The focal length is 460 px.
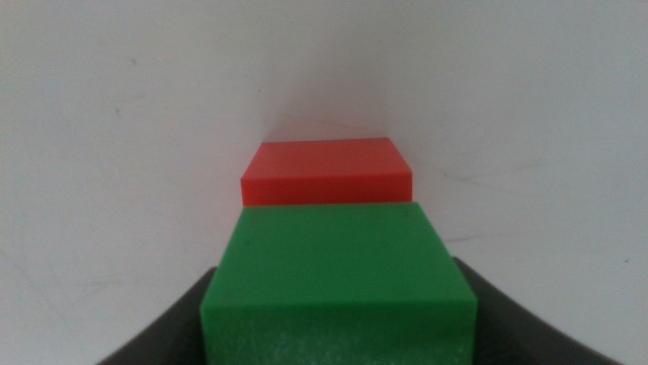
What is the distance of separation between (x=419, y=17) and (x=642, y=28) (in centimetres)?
8.3

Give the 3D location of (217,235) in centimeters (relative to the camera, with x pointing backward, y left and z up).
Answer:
(-18.5, 4.3, -2.1)

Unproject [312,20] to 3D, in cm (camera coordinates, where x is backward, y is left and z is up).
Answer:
(-16.3, 0.4, 5.7)

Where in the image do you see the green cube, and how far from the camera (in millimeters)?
[339, 279], 93 millimeters

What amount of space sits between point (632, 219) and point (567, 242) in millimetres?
27

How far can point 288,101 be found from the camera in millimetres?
172

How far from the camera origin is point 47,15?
6.43 inches

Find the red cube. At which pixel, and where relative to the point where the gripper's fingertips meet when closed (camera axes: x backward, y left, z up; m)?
[326, 172], offset (-0.017, 0.003, 0.034)

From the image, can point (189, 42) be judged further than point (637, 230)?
No

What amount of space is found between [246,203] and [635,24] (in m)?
0.154

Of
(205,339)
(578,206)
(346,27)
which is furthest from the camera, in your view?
(578,206)

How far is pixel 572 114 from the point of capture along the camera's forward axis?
0.174m

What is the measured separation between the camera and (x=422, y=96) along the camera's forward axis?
171 millimetres

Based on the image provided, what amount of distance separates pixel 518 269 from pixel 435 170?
57 millimetres

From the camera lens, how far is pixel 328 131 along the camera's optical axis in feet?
0.572

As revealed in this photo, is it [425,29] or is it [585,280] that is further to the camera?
[585,280]

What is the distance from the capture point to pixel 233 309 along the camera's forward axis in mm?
84

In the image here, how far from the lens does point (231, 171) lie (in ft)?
0.585

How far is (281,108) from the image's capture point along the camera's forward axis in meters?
0.172
